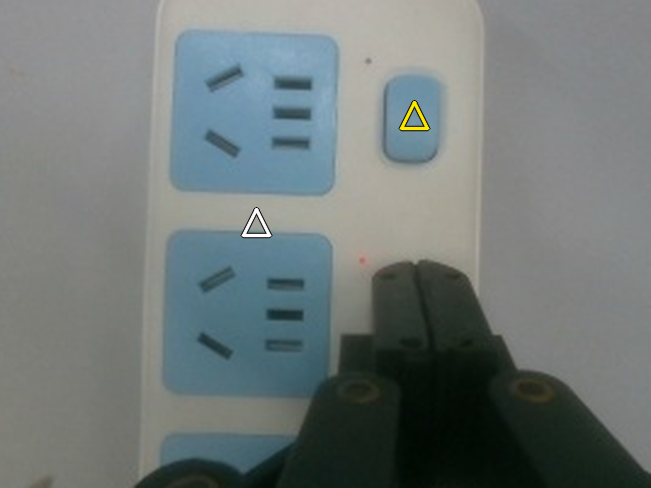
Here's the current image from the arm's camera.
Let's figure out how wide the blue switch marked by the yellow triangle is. About 12 millimetres, judging by the image.
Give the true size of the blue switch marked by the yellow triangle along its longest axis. That's around 19 millimetres.
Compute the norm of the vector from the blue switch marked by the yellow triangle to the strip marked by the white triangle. Straight line: 40 millimetres.
